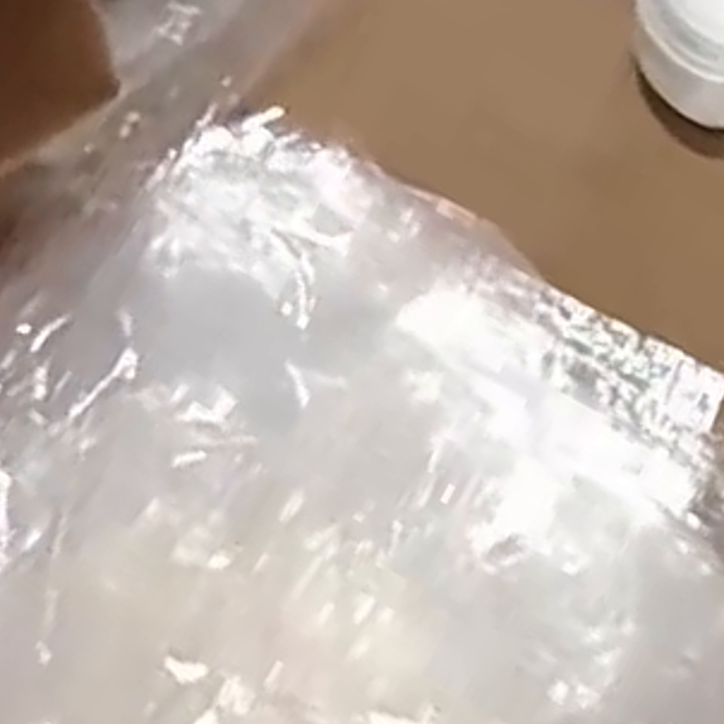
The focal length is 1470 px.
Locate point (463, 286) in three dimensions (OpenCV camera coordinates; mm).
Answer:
(50, -37, 721)

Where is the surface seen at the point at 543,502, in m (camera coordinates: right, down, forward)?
(0.073, 0.057, 0.595)

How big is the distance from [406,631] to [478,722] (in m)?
0.05

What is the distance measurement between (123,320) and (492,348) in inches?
6.73

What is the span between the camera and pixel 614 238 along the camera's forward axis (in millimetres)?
825

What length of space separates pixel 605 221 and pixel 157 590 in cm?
36.5

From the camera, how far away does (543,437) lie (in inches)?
24.07

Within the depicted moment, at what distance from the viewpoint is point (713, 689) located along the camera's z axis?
599mm

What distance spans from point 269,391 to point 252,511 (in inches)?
2.03

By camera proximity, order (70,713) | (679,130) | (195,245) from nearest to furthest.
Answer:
(70,713)
(195,245)
(679,130)

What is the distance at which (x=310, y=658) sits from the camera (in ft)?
1.96

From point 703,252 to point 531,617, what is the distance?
12.04 inches

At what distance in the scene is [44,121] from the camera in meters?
0.68

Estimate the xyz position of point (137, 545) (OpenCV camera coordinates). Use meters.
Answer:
(-0.086, 0.071, 0.586)

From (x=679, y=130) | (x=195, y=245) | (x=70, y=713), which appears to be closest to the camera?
(x=70, y=713)

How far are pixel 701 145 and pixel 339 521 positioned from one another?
1.124 ft

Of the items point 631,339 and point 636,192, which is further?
point 636,192

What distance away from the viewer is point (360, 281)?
700 mm

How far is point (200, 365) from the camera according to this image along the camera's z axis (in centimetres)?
63.7

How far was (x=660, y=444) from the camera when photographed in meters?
0.67

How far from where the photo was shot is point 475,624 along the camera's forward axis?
1.942 feet

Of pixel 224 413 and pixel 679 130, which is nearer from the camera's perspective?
pixel 224 413

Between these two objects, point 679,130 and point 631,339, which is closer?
point 631,339
